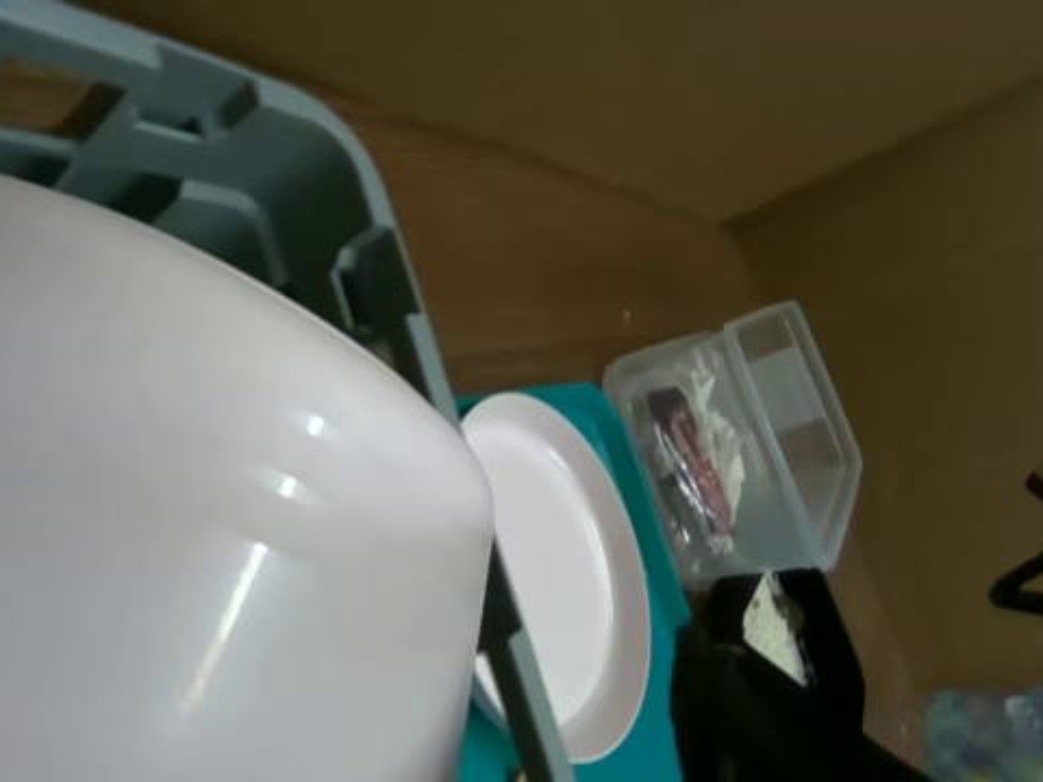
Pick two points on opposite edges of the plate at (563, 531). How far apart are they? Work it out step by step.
Physical size ≈ 18.5 cm
Edge pixels: (520, 394), (627, 732)
Size in the image = √((627 - 520)² + (732 - 394)²) = 355 px
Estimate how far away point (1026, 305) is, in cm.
95.1
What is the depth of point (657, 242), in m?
0.78
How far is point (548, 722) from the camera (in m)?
0.20
